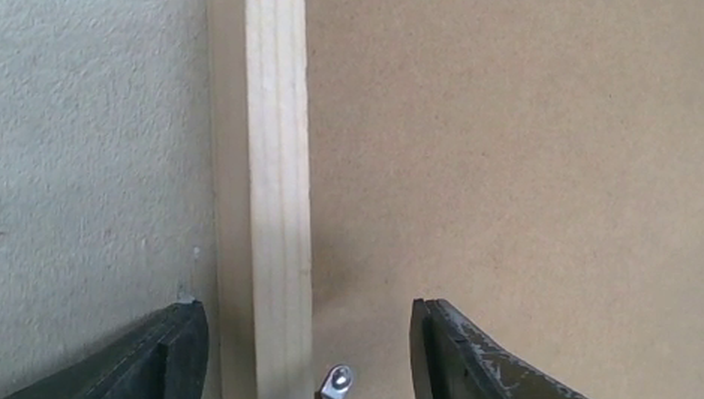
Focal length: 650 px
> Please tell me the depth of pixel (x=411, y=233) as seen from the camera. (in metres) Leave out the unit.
0.184
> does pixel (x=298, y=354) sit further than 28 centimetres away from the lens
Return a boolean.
False
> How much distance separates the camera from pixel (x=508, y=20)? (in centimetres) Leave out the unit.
20.1
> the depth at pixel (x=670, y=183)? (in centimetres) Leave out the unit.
26.0
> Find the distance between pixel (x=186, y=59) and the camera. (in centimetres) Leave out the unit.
14.6
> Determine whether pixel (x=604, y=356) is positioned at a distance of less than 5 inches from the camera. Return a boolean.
False
